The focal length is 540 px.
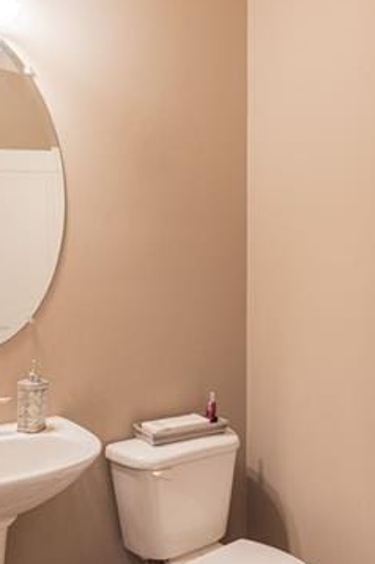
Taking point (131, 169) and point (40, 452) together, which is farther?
point (131, 169)

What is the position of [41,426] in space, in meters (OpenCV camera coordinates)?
(-0.40, 0.41, 1.52)

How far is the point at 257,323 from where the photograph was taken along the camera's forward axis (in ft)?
6.65

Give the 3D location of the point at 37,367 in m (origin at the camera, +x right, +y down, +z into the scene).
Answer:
(-0.44, 0.26, 1.63)

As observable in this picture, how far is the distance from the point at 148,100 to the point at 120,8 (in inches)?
11.1

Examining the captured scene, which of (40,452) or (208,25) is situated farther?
(208,25)

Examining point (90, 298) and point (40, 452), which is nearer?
point (40, 452)

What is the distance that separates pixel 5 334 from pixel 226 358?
2.64 feet

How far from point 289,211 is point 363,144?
37cm

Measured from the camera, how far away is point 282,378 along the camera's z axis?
1.91 meters

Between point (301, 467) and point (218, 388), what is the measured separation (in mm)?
411

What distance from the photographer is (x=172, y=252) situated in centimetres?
190

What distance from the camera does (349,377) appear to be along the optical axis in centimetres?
165

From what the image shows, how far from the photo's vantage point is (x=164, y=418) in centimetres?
185

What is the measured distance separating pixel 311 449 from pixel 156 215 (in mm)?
953

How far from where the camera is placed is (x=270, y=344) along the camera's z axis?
197 cm

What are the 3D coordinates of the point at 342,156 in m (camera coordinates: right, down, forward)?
(0.49, -0.39, 1.69)

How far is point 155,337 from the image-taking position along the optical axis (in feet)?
6.09

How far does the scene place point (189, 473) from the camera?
64.8 inches

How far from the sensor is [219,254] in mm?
2014

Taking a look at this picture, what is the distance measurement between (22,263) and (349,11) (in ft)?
4.07
